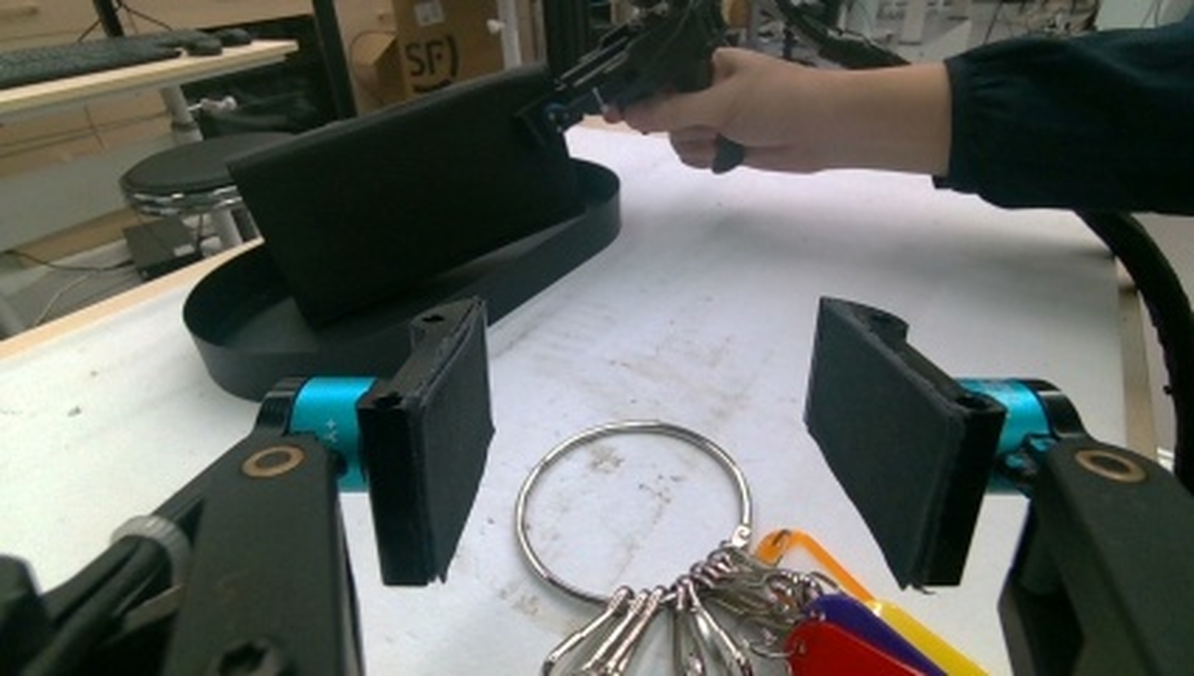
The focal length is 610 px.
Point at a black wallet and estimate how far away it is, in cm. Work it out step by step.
Position in the image: (420, 184)
Opposite edges: (264, 247), (560, 138)
Size in the image = √((560 - 264)² + (247 - 138)²) = 315 px
Real size ≈ 18.5 cm
Depth = focal length × real size / size in the image = 610 × 18.5 / 315 = 35.8 cm
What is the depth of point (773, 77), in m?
0.367
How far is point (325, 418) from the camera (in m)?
0.081
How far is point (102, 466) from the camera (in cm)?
26.2
